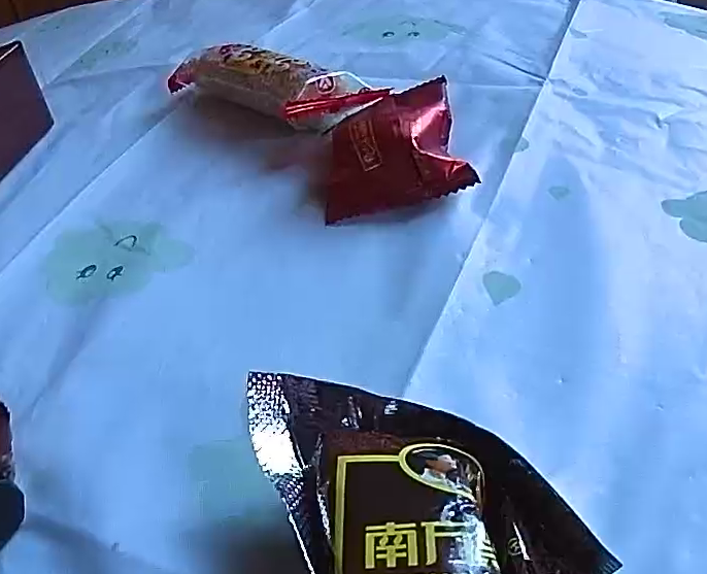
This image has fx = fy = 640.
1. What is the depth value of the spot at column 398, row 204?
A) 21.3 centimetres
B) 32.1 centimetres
A) 21.3 centimetres
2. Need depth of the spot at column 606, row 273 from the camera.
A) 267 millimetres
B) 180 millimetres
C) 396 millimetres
B) 180 millimetres
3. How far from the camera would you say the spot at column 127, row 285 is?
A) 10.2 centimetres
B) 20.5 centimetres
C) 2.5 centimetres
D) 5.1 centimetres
B) 20.5 centimetres
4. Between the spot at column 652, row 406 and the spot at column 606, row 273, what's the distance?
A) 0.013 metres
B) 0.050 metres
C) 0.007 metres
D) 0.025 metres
B) 0.050 metres
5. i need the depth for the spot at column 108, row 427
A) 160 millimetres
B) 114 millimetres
A) 160 millimetres
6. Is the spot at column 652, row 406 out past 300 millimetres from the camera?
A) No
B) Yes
A) No
